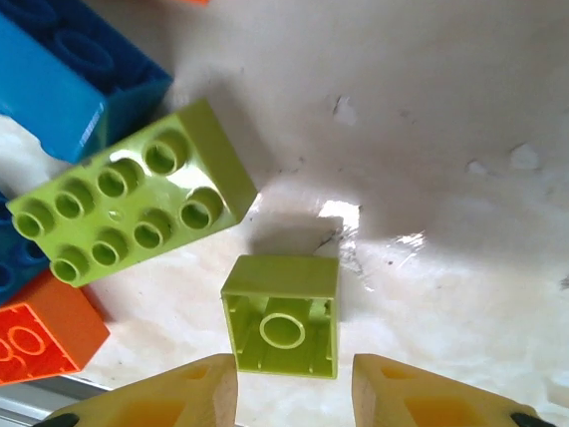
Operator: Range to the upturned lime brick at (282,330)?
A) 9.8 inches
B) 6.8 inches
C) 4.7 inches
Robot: C)
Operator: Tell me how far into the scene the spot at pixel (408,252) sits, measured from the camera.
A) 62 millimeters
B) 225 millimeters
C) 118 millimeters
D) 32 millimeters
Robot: C)
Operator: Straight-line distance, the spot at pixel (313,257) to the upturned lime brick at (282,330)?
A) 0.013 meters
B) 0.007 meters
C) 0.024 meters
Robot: C)
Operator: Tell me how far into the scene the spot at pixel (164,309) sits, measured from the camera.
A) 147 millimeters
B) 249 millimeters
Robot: A)
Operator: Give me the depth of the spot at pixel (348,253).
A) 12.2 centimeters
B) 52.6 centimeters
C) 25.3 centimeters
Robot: A)
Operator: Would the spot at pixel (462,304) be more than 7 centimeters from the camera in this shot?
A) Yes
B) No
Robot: A)
